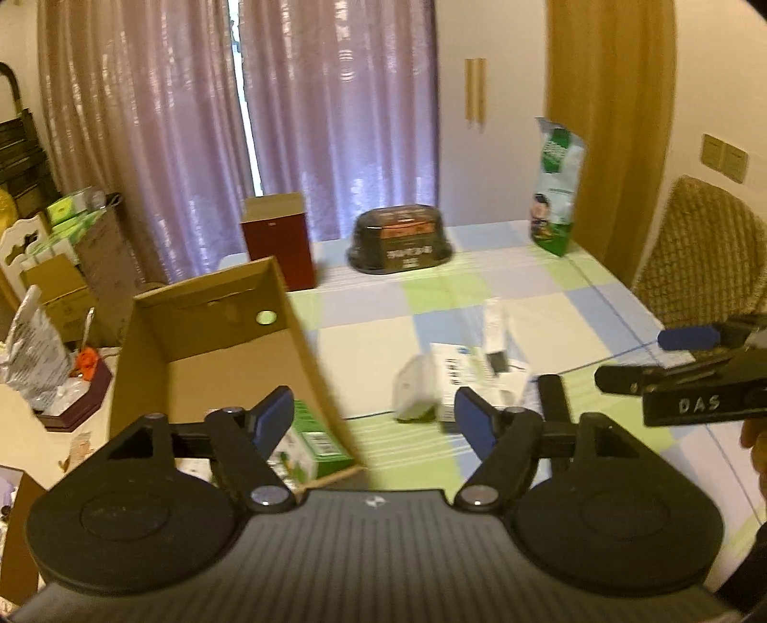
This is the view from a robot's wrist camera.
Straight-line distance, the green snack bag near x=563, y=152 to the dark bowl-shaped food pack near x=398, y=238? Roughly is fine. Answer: 371 mm
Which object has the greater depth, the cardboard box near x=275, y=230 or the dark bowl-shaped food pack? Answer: the dark bowl-shaped food pack
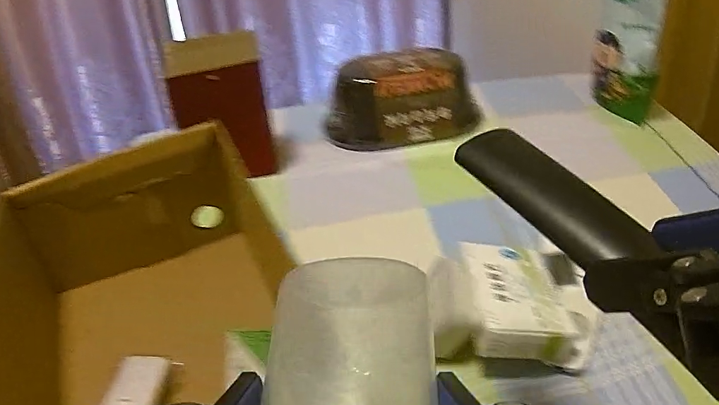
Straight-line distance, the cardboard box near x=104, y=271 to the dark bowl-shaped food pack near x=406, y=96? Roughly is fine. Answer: 395 mm
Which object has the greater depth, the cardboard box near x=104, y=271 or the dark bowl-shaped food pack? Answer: the dark bowl-shaped food pack
